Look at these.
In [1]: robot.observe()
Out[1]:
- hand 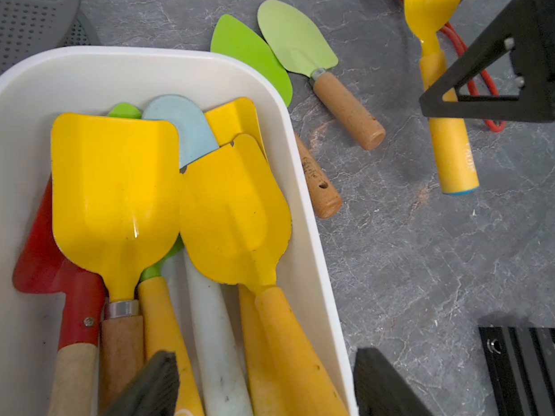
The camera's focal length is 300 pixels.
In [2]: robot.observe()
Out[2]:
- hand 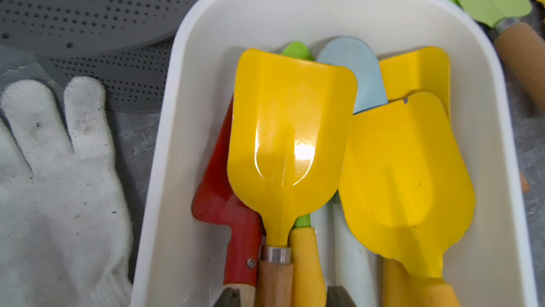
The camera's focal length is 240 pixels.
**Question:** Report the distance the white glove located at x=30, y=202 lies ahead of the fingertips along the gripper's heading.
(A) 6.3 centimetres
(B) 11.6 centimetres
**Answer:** (A)

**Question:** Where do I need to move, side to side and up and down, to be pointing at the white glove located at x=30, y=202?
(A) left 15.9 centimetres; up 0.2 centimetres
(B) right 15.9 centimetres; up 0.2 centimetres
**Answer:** (A)

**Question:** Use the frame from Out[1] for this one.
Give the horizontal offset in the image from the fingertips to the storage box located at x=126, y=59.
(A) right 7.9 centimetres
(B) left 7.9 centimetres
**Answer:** (B)

